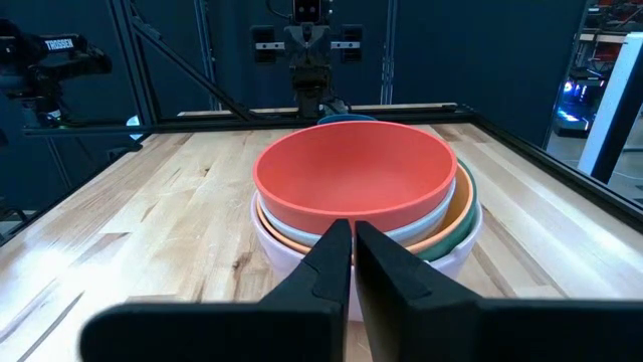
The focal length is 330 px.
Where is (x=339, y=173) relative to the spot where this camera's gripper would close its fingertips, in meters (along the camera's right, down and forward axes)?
(0.006, -0.026, 0.205)

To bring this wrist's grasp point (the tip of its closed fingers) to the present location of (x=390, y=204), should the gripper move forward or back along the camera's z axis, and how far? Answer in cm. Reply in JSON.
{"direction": "forward", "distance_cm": 18.2}

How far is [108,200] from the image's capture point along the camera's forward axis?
0.467m

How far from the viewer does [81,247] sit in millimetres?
370

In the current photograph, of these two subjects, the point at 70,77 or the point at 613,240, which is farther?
the point at 70,77

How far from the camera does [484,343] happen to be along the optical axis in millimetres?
37

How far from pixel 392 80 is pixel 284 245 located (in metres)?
1.521

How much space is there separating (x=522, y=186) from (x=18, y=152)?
2031 millimetres

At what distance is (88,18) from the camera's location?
120.5 cm

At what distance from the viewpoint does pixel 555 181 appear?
0.475 meters

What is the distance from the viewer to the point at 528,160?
1.788ft

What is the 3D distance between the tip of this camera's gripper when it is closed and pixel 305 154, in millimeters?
201

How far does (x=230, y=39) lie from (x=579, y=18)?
1.541 metres

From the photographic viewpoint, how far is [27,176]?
1.581 m

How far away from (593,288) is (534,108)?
1.616m

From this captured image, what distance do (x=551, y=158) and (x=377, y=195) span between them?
15.26 inches

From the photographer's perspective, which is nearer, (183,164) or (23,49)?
(183,164)

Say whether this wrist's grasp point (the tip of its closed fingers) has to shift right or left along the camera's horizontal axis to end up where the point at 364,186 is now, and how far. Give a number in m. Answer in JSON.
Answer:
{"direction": "right", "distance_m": 0.030}

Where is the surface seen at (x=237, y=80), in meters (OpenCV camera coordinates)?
(-0.379, -0.456, 1.481)

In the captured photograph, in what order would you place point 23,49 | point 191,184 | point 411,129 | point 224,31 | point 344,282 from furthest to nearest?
point 224,31 → point 23,49 → point 191,184 → point 411,129 → point 344,282

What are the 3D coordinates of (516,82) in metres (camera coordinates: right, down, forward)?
(0.941, -0.475, 1.562)

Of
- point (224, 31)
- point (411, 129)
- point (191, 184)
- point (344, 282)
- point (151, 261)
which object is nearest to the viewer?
point (344, 282)

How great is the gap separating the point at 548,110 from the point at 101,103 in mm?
2038

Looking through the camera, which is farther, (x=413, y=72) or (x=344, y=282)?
(x=413, y=72)

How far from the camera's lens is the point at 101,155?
715 millimetres

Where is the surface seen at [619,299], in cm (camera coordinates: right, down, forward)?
(25.6, 10.1, 27.9)

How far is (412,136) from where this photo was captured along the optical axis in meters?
0.282
